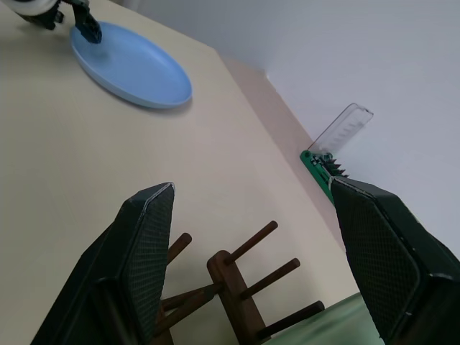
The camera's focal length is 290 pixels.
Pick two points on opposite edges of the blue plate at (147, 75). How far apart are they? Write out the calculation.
True size ≈ 18.8 cm
Edge pixels: (71, 37), (190, 96)
Size in pixels = √((190 - 71)² + (96 - 37)²) = 133 px
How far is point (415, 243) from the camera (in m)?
0.061
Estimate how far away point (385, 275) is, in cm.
6.8
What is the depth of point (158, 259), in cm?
8.2
